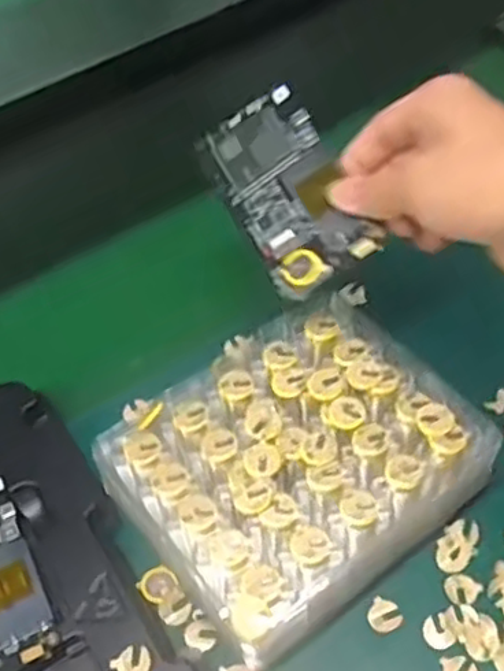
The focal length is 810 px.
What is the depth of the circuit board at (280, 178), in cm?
46.1
